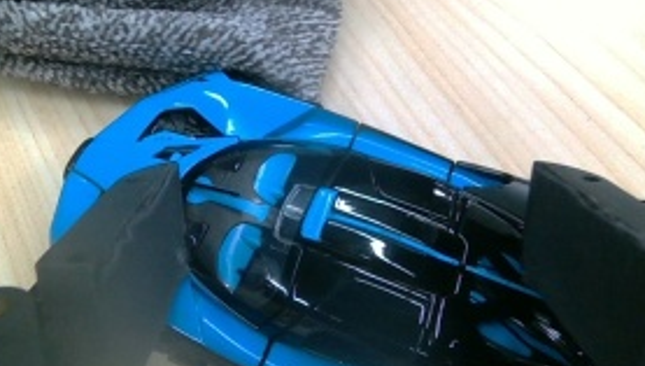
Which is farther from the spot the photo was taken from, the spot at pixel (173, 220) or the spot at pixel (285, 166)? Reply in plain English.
Given the spot at pixel (173, 220) and the spot at pixel (285, 166), the farther one from the lens is the spot at pixel (285, 166).

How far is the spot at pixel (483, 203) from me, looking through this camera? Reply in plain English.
The photo places the spot at pixel (483, 203) at a depth of 10.7cm.

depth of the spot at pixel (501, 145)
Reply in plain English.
In this image, the depth of the spot at pixel (501, 145) is roughly 15.5cm.

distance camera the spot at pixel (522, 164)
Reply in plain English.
The distance from the camera to the spot at pixel (522, 164) is 15.2cm.

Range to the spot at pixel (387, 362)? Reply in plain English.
The depth of the spot at pixel (387, 362) is 9.7cm.

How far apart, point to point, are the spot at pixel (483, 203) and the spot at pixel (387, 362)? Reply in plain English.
The 3D distance between the spot at pixel (483, 203) and the spot at pixel (387, 362) comes to 3.8cm.

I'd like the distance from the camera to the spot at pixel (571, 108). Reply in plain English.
Measured from the camera, the spot at pixel (571, 108) is 16.4cm away.

